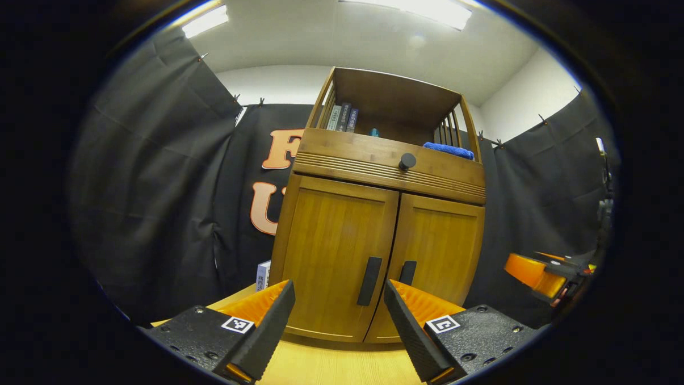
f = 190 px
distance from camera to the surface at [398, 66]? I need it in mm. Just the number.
1545

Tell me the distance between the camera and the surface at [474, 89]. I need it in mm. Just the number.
1411

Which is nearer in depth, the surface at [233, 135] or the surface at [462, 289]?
surface at [462, 289]

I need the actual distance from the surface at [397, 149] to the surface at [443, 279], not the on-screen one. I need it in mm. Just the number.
400

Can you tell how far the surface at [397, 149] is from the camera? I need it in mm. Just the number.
443

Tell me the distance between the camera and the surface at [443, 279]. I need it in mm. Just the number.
355

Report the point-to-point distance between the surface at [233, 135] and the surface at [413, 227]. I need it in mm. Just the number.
1223

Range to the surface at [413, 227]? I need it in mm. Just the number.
392

